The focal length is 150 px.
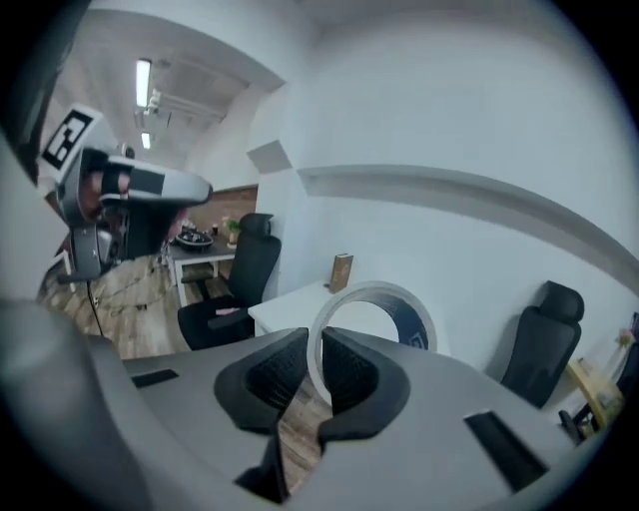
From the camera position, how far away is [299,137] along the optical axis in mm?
855

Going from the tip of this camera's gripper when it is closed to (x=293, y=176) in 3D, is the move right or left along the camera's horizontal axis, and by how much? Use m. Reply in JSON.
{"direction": "left", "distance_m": 0.167}

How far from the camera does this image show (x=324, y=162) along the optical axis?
806mm

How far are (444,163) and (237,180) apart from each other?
181.5 cm

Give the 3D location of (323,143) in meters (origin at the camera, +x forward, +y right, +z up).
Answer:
(0.794, 0.027, 0.658)

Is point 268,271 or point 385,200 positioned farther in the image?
point 268,271

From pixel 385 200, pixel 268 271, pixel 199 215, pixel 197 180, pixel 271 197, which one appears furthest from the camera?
pixel 199 215

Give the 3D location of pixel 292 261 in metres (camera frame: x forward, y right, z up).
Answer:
(1.104, -0.203, -0.073)

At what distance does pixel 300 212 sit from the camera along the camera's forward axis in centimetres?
104.3

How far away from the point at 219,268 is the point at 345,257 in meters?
2.330

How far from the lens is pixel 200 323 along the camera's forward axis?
76.7 cm

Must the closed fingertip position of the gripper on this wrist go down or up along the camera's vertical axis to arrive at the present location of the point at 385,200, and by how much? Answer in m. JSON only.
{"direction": "up", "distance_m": 0.347}

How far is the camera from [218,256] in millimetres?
1202

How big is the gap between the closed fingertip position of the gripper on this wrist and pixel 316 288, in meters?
0.801

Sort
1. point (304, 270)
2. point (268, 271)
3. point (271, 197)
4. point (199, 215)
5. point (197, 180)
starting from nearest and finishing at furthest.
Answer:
1. point (197, 180)
2. point (268, 271)
3. point (271, 197)
4. point (304, 270)
5. point (199, 215)

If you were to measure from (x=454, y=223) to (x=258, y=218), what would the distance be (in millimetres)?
1153

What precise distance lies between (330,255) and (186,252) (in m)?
1.267

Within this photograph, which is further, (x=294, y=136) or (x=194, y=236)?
(x=194, y=236)

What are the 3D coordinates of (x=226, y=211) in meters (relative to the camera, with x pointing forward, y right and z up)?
(1.900, -1.320, 0.582)

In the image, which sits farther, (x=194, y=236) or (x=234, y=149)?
(x=234, y=149)

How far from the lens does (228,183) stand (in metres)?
1.607

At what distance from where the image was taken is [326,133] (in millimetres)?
776

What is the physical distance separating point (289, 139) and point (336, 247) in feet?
2.505

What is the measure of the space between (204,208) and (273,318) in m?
3.040

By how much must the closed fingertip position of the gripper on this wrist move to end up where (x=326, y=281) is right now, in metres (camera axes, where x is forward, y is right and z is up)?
(0.906, 0.058, -0.150)

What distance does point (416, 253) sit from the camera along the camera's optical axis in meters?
0.726

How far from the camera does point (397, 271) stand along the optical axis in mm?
793
